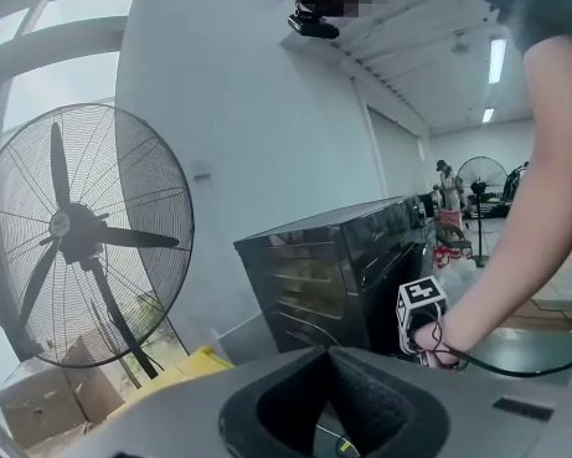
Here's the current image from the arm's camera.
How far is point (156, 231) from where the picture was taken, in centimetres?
53.8
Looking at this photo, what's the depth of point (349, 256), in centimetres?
31.1
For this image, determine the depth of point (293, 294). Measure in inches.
17.8
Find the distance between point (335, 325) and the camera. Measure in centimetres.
37.9
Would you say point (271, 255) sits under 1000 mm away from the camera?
Yep
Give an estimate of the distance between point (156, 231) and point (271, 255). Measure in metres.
0.370
